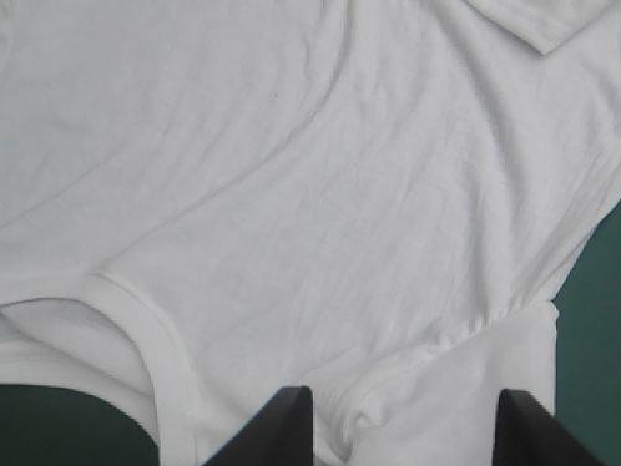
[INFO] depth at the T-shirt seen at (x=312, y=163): 15.2 inches.
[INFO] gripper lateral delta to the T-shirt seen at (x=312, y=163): 2.2 inches to the left.
